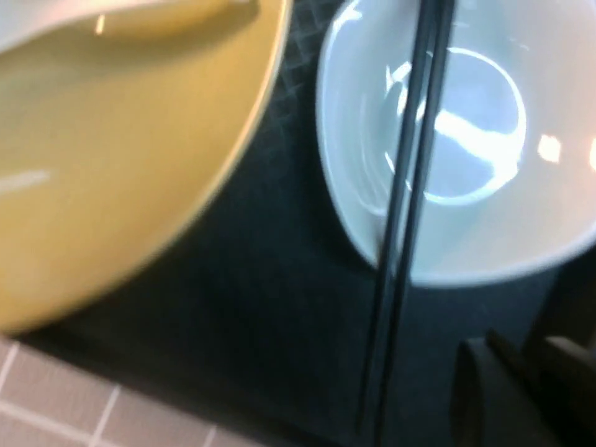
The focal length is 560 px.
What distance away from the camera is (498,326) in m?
0.28

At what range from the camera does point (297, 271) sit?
26.3 centimetres

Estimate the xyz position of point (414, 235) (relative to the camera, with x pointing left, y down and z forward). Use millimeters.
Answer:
(-51, 5, 246)

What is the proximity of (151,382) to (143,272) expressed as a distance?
0.05 meters

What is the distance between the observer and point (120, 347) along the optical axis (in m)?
0.26

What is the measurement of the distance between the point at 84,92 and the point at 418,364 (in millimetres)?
195

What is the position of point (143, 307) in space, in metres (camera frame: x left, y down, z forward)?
(0.070, 0.038, 0.256)

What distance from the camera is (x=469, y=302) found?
0.897 ft

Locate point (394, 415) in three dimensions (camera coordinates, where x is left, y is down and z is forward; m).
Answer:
(-0.047, 0.094, 0.273)

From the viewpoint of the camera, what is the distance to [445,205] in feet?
0.88

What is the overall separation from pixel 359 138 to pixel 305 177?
0.03m

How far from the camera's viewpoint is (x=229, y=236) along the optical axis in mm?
259

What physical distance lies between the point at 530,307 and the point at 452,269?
0.210ft

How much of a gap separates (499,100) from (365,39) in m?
0.08

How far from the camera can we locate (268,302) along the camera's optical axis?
10.33 inches

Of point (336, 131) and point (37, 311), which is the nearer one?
point (37, 311)

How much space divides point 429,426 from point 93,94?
0.715ft

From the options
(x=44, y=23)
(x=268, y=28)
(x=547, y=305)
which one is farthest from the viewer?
(x=547, y=305)

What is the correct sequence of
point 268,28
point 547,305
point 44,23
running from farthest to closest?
point 547,305 → point 44,23 → point 268,28

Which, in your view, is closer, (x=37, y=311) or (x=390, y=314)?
(x=37, y=311)

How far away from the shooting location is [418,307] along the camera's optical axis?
10.66 inches

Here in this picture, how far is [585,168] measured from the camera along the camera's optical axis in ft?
0.82

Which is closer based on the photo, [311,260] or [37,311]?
[37,311]
